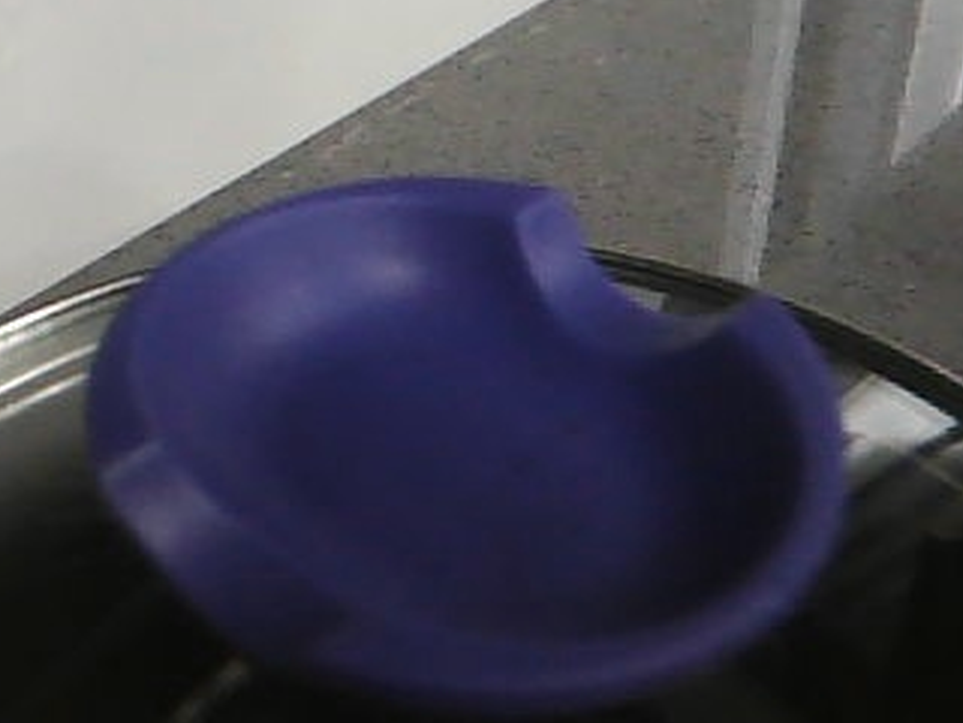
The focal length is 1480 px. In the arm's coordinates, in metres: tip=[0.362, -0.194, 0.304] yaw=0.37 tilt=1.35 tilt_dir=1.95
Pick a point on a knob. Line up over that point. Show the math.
Knob: pixel (479, 444)
Spot straight below the gripper: (382, 627)
Error right in the image ~ 0.008 m
Error up in the image ~ 0.018 m
Image right, in the arm's axes = (cos(yaw), sin(yaw)) = (cos(0.37), sin(0.37)) = (0.932, 0.362)
Image up, in the arm's axes = (-sin(yaw), cos(yaw)) = (-0.362, 0.932)
Move = error right * image right + error up * image up = 0.008 * (0.932, 0.362) + 0.018 * (-0.362, 0.932) = (0.001, 0.020) m
Target = tip + move = (0.362, -0.194) + (0.001, 0.020) = (0.363, -0.174) m
Length of the move = sqrt(0.001**2 + 0.020**2) = 0.02002 m
Already lined up (within 0.02 m)? 0.02002 >= 0.02, so no
